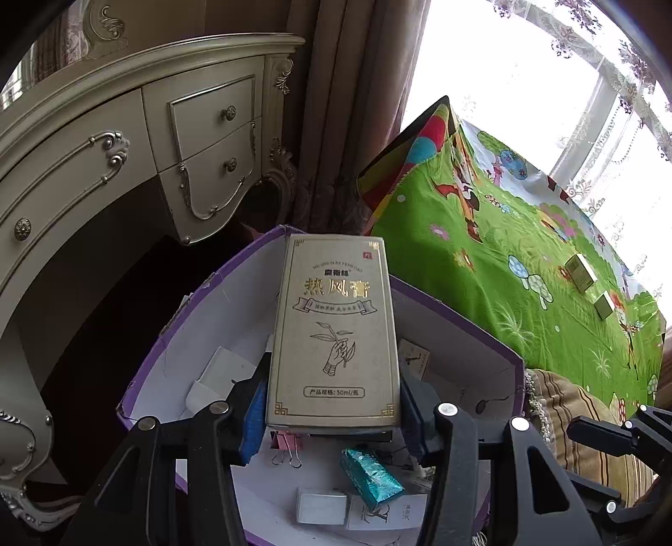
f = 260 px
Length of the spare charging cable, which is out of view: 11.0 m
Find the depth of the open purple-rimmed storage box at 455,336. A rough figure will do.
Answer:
Roughly 24 cm
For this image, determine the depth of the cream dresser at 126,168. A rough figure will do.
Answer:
Roughly 25 cm
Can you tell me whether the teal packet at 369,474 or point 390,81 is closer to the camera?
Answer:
The teal packet at 369,474
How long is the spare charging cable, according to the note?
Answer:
11.0 m
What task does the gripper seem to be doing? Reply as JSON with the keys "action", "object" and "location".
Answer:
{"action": "holding or moving", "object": "small product box", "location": "over an open storage box"}
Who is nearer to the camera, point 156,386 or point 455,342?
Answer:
Point 156,386
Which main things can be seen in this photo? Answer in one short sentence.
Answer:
There is a carved dresser, a brown curtain, a bright green patterned cloth, and an open storage box with small items in it, with a gripper holding a product box.
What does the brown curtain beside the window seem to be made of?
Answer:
Fabric
